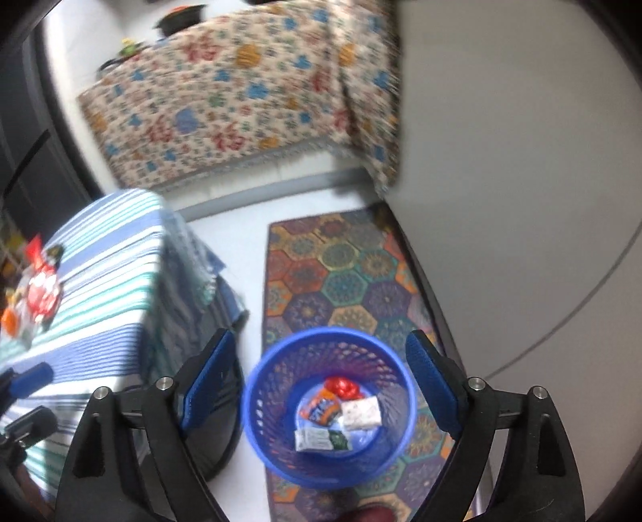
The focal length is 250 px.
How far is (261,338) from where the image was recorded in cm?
64.5

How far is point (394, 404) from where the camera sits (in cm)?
35.7

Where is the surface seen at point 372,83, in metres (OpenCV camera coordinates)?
(0.129, -0.441, 0.468)

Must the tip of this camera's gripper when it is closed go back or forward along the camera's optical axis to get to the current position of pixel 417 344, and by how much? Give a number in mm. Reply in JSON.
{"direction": "back", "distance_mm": 31}

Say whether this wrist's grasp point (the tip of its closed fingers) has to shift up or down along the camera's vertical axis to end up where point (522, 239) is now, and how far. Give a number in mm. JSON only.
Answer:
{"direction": "up", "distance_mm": 70}

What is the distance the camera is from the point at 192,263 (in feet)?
1.279

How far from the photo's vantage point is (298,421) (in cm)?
43.8

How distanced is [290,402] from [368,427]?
0.165 metres

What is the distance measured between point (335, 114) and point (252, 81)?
0.294 m

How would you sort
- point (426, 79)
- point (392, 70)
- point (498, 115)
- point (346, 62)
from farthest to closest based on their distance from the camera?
point (346, 62)
point (392, 70)
point (426, 79)
point (498, 115)

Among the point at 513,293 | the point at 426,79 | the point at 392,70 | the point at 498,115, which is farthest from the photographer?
the point at 392,70

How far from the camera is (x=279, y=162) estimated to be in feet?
2.920

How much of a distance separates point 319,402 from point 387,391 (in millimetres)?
148

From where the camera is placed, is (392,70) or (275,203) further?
(275,203)

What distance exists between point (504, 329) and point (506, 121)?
29.8 cm

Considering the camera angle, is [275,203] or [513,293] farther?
[275,203]

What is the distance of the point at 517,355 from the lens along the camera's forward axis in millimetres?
260

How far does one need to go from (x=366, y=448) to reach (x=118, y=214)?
0.647m

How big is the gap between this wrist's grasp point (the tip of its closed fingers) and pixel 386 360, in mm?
277

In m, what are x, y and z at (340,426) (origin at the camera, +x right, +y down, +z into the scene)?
(0.043, 0.319, 0.420)

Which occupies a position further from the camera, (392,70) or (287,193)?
(287,193)

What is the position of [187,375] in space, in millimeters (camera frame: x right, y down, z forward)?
(-46, 38, 72)

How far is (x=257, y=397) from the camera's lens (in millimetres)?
339

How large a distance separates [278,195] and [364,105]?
579mm

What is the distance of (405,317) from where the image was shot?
63.1cm

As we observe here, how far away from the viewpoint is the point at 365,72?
1.521 ft

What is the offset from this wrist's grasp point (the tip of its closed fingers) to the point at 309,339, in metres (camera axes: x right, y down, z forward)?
(-0.016, 0.078, 0.250)
